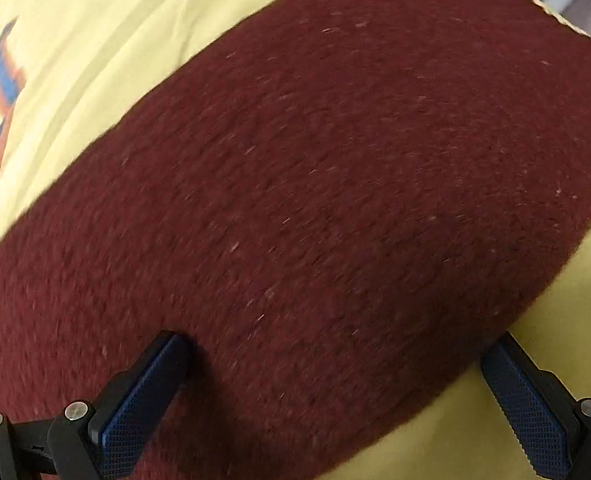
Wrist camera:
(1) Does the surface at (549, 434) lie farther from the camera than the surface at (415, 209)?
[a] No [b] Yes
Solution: a
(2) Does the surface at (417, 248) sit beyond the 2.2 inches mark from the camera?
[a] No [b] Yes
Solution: b
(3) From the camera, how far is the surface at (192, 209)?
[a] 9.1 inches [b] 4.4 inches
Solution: b
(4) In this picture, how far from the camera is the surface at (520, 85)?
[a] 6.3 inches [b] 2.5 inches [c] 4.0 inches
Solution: c
